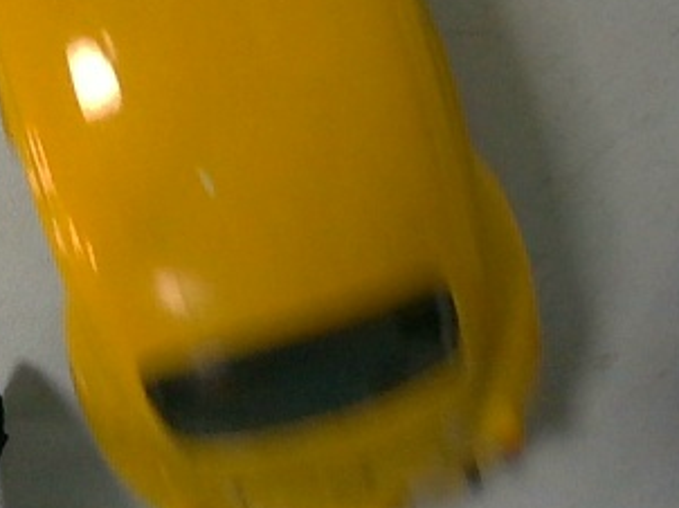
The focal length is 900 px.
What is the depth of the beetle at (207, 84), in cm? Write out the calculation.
True span ≈ 3.9 cm
Endpoints: (10, 139), (433, 21)
Span in the image = √((433 - 10)² + (139 - 21)²) = 439 px
Distance = focal length × true span / span in the image = 900 × 3.9 / 439 = 8.0 cm
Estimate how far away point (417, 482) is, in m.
0.082
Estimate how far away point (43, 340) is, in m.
0.104
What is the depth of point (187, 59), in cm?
7.5
